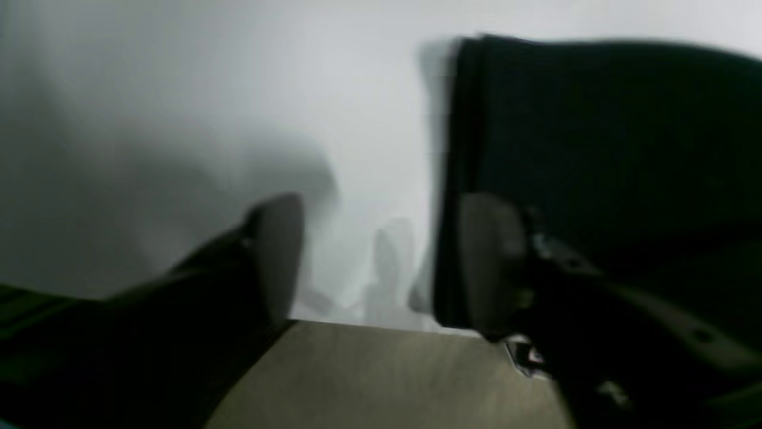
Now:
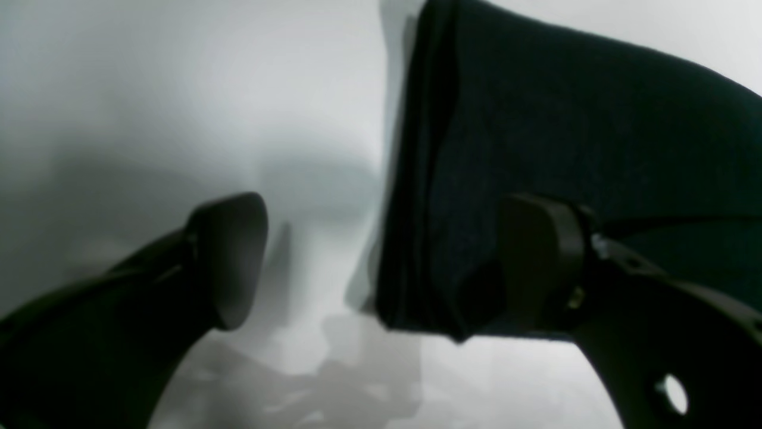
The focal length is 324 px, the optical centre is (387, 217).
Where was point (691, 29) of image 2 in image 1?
out of view
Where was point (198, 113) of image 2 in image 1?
[310, 15]
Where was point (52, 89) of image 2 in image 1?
[215, 19]
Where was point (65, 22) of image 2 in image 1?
out of view
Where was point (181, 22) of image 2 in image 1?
out of view
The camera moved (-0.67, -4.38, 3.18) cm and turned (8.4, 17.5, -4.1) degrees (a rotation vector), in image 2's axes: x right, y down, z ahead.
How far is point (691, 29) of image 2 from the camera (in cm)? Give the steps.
Same point in image 1: out of view, so can't triangulate
Depth ≈ 17.0 cm
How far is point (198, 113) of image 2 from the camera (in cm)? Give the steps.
Same point in image 1: (310, 15)
Lens distortion: small
Without the rotation = (310, 15) rotated by (-8.4, -17.5, 4.1) degrees = (220, 48)
Parallax in y = 48 - 113 = -65 px
Pixels from centre = 48 - 217 = -169 px
Depth = (focal length * move down - pixels from centre * move ahead) / parallax = (324 * (-4.38) - (-169) * 3.18) / (-65) = (-1419.12 - (-537.42)) / (-65) = -881.7 / (-65) = 13.6 cm
